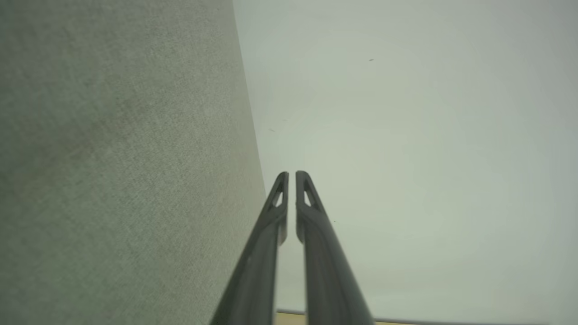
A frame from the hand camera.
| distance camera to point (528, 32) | 37.4 centimetres |
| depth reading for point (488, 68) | 41.7 centimetres |
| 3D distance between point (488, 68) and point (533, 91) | 10.4 centimetres |
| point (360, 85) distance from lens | 46.9 centimetres |
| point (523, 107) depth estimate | 43.8 centimetres |
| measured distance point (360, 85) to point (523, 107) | 34.7 centimetres |
